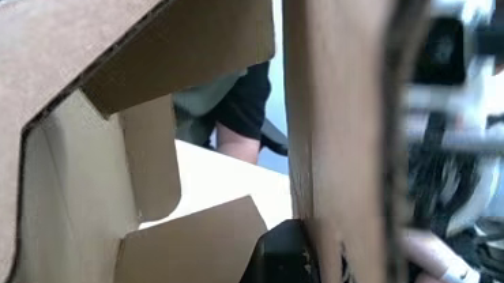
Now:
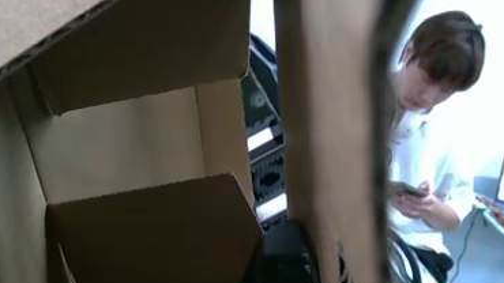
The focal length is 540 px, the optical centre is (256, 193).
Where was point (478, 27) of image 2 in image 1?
out of view
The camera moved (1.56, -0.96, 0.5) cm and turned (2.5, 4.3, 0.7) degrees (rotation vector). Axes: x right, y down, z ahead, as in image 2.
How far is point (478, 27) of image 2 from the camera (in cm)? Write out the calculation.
Match in image 1: out of view, so can't triangulate
Estimated depth: about 108.8 cm
